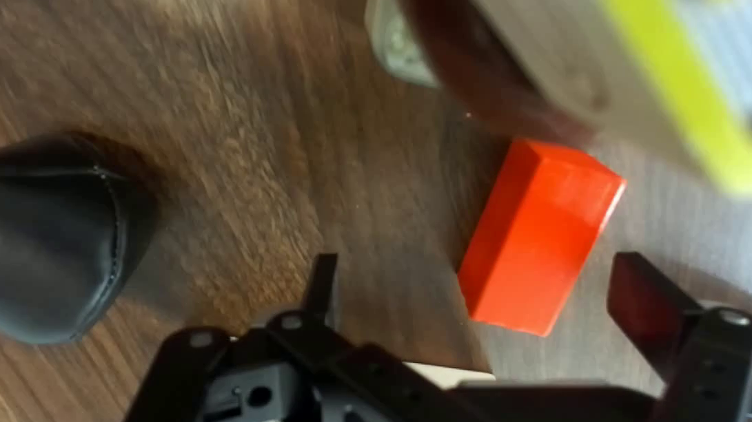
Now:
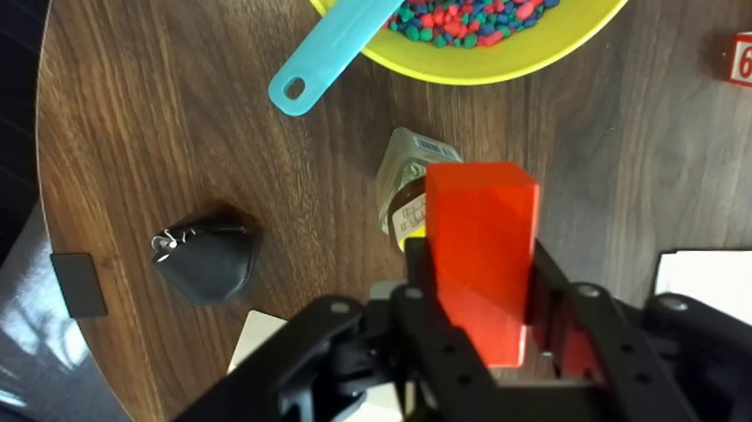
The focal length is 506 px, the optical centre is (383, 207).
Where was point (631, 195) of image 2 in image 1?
out of view
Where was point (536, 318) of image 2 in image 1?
on the gripper
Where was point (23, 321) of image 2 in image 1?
hidden
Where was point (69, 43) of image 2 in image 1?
out of view
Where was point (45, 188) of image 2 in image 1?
out of view
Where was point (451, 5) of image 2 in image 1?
out of view
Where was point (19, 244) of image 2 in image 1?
out of view
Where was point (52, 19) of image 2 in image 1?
out of view
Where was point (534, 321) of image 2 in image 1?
on the gripper
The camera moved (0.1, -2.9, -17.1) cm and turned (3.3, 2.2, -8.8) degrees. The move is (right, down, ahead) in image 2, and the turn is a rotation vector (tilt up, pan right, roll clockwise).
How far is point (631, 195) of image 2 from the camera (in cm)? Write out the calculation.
In image 1: out of view, so can't triangulate
Estimated depth ≈ 34.9 cm
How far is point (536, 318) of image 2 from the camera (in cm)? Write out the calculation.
In image 1: it moves with the camera, so can't triangulate
Estimated depth ≈ 14.5 cm
